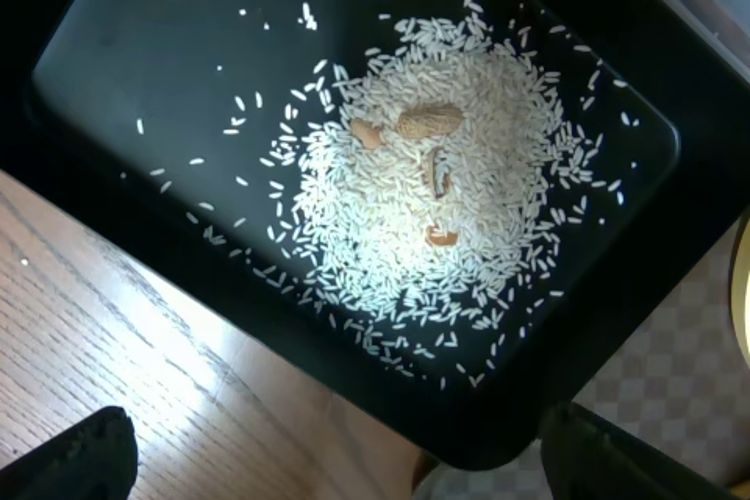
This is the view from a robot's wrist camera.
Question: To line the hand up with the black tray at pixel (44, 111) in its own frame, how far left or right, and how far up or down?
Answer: left by 0.123 metres, then up by 0.032 metres

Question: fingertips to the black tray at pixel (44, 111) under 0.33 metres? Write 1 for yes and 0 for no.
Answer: 1

